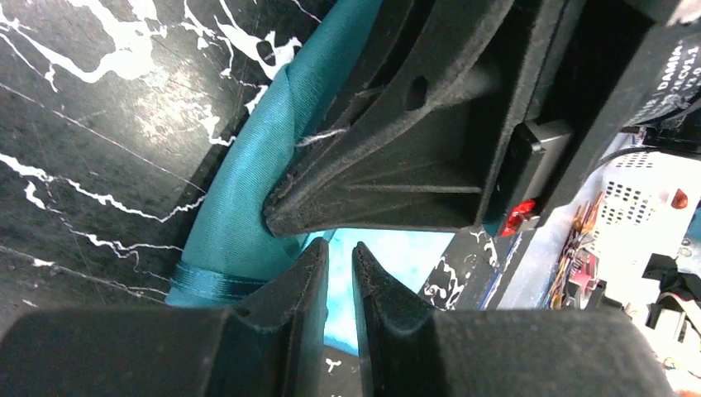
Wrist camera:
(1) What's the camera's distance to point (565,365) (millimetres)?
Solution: 30
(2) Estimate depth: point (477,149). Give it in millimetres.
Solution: 110
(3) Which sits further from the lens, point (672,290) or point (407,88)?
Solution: point (672,290)
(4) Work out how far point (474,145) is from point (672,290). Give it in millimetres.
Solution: 2427
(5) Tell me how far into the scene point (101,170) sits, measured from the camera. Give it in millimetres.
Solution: 105
